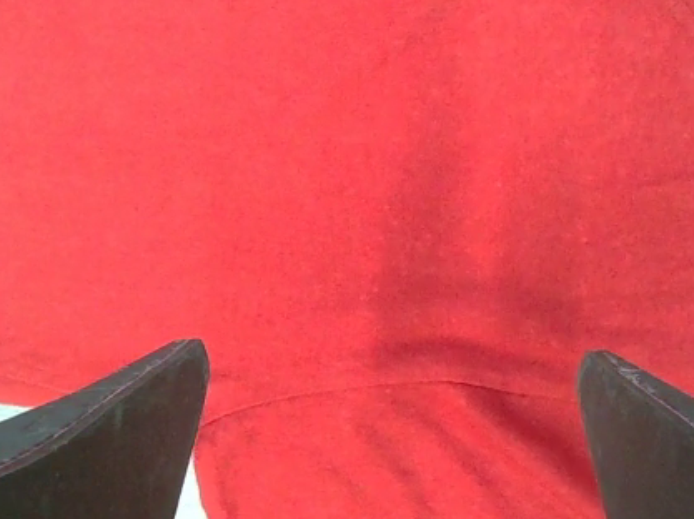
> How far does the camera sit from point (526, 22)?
Approximately 26.0 cm.
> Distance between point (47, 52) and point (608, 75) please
Approximately 27.2 cm.
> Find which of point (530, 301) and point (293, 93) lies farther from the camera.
Point (293, 93).
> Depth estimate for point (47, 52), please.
Approximately 34.4 cm.
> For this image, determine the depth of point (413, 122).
Approximately 27.4 cm.
